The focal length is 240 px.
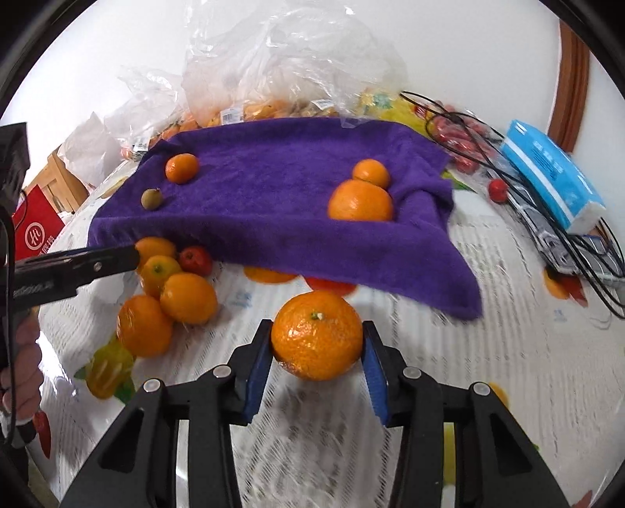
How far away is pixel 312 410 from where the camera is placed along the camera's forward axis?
0.353 ft

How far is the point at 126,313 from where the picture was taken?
4.38 inches

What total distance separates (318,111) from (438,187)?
9.53 inches

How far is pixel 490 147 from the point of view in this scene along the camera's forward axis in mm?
232

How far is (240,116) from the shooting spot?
32.7 centimetres

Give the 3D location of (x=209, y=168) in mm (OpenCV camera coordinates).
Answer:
(-136, -121, 263)

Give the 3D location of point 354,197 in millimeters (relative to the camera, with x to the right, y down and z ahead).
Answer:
(23, -43, 145)

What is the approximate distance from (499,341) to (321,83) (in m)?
0.364

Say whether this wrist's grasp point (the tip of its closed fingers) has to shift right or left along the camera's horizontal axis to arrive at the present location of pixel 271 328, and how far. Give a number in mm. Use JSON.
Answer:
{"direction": "left", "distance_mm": 23}

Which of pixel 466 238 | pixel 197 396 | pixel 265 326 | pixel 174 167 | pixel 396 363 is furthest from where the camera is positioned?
pixel 174 167

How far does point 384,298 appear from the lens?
0.478 feet

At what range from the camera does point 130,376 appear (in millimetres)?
113

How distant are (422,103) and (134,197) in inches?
17.66

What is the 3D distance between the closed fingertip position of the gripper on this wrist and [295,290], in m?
0.036

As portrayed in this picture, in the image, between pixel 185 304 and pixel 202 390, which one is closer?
pixel 202 390

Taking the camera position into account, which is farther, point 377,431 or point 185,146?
point 185,146

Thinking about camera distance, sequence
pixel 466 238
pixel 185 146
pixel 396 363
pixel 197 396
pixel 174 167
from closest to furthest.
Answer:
pixel 197 396 < pixel 396 363 < pixel 466 238 < pixel 174 167 < pixel 185 146

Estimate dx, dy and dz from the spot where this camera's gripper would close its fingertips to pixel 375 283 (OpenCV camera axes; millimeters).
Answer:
(35, -25, 18)

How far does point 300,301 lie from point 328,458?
8.1 centimetres

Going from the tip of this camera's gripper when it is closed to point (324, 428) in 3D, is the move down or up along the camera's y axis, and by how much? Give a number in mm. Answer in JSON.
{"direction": "down", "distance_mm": 46}

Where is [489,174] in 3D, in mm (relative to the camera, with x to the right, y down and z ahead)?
(209, -111, 223)

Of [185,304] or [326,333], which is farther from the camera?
[185,304]

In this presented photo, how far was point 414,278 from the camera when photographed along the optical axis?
136 mm

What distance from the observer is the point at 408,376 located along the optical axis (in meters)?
0.073

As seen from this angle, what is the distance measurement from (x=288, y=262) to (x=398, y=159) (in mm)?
148

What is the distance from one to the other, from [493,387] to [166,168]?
366mm

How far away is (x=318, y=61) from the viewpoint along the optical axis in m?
0.246
